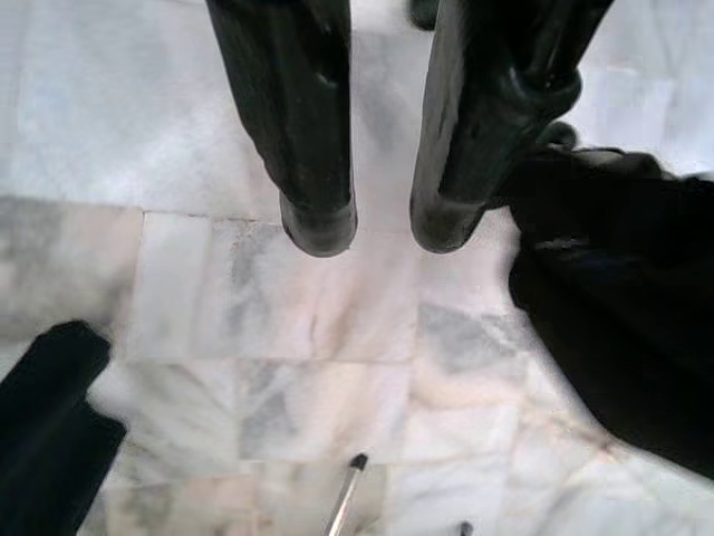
Is pixel x=312, y=382 less than 36 centimetres out from the lens?
[1] No
[2] Yes
1
Camera-wise, pixel x=270, y=414 or pixel x=272, y=240, which is closer?
[1] pixel x=270, y=414
[2] pixel x=272, y=240
2
ok so pixel x=67, y=67 and pixel x=184, y=382, which one is further away from the camera in this shot
[1] pixel x=184, y=382
[2] pixel x=67, y=67
1
So how far away from us is pixel x=99, y=265 in this picture?
[1] 77 centimetres
[2] 39 centimetres
1
Does pixel x=327, y=279 lie beyond 100 centimetres of the camera?
[1] No
[2] Yes
1
If I drew a straight line from pixel x=184, y=382 to pixel x=327, y=279, how long would it be?
[1] 86 centimetres
[2] 55 centimetres
[3] 133 centimetres
[4] 36 centimetres
4
